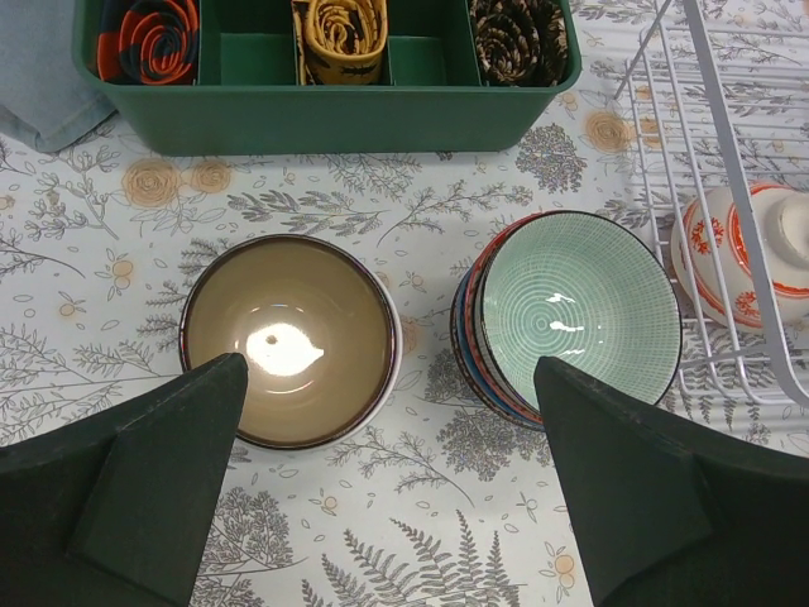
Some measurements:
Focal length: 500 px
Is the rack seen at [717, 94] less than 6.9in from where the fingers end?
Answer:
No.
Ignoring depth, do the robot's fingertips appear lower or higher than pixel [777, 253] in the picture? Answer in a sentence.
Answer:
The robot's fingertips are lower in the picture.
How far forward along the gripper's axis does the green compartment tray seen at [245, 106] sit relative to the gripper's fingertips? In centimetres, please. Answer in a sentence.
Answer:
In the pointing direction, the distance still to close between the jaws and the green compartment tray seen at [245, 106] is 20cm.
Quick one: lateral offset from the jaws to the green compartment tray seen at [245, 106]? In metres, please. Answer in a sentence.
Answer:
Lining my fingers up with the green compartment tray seen at [245, 106] takes a sideways move of 0.09m left.
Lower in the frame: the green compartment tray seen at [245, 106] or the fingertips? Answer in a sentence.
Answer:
The fingertips are lower in the frame.
